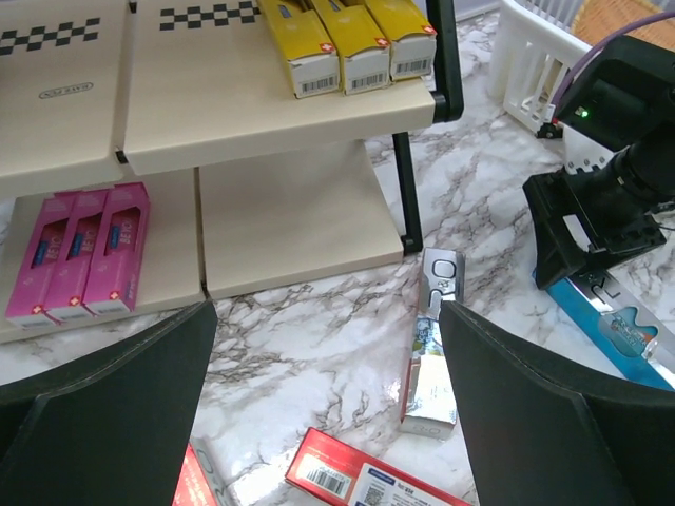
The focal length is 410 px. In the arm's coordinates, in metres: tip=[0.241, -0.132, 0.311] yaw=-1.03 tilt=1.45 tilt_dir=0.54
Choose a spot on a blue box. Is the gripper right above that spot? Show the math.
Blue box: at (617, 322)
Going straight down, the gripper lands at: (334, 436)
Error right in the picture ≈ 0.289 m
Error up in the picture ≈ 0.106 m
Picture right, in the arm's axes = (cos(yaw), sin(yaw)) = (cos(-1.03), sin(-1.03)) = (0.515, -0.857)
Picture up, in the arm's axes = (-sin(yaw), cos(yaw)) = (0.857, 0.515)
Move = error right × picture right + error up × picture up = 0.289 × (0.515, -0.857) + 0.106 × (0.857, 0.515) = (0.240, -0.193) m
Goal = tip + move = (0.241, -0.132) + (0.240, -0.193) = (0.481, -0.325) m
Distance to move = √(0.240² + (-0.193)²) = 0.308 m
Lined up (within 0.02 m)? 0.308 ≥ 0.02, so no
